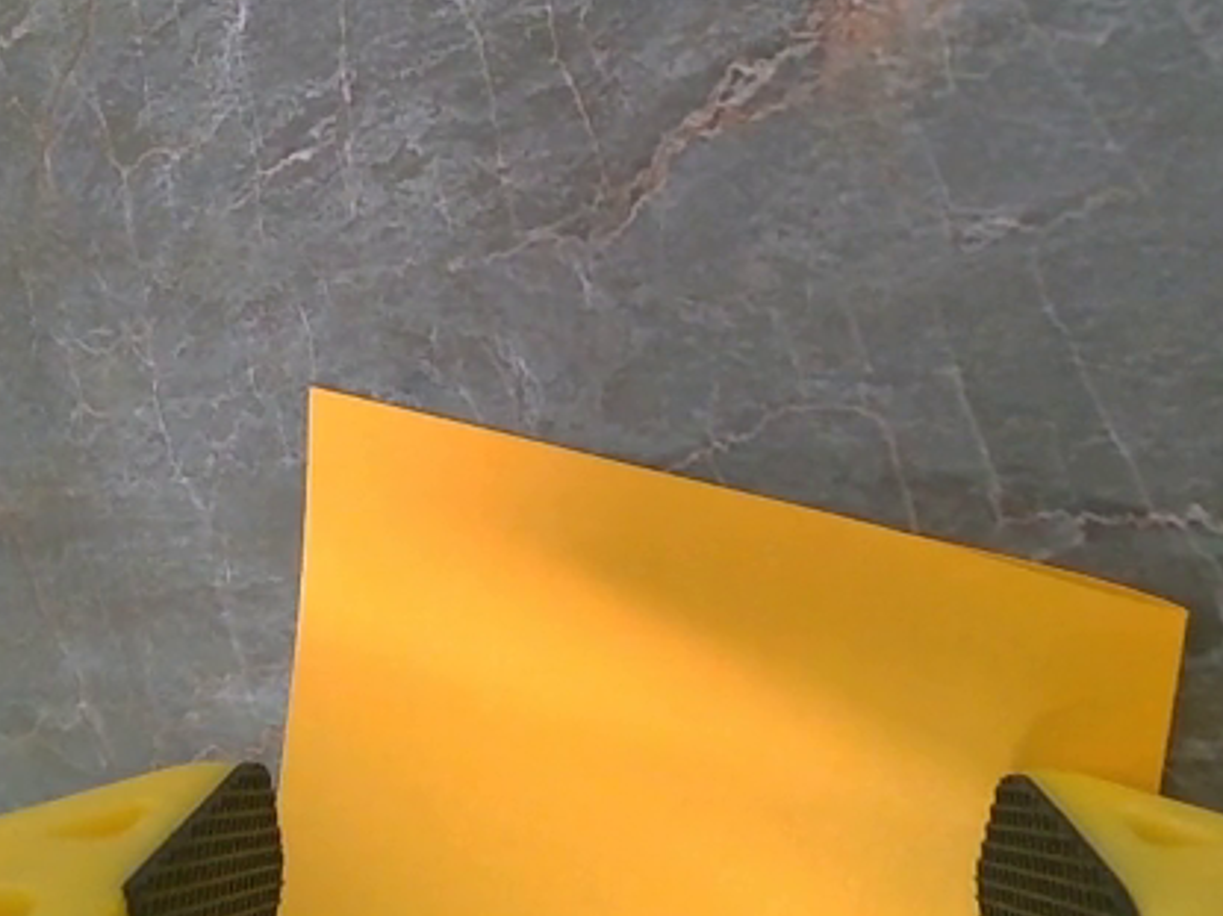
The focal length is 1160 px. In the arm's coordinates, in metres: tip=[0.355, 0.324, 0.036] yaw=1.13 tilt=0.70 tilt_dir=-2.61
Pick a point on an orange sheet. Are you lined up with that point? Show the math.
Orange sheet: pixel (649, 746)
Where the gripper would land if lowered vertically: (737, 750)
Gap right in the image ≈ -0.010 m
Gap up in the image ≈ -0.002 m
Image right, in the arm's axes = (cos(yaw), sin(yaw)) = (cos(1.13), sin(1.13)) = (0.427, 0.904)
Image up, in the arm's axes = (-sin(yaw), cos(yaw)) = (-0.904, 0.427)
Move = gap right · image right + gap up · image up = -0.010 · (0.427, 0.904) + (-0.002) · (-0.904, 0.427) = (-0.002, -0.010) m
New position = tip + move = (0.355, 0.324) + (-0.002, -0.010) = (0.353, 0.314) m
Distance to move = √((-0.002)² + (-0.010)²) = 0.010 m
Lined up (within 0.02 m)? 0.010 < 0.02, so yes
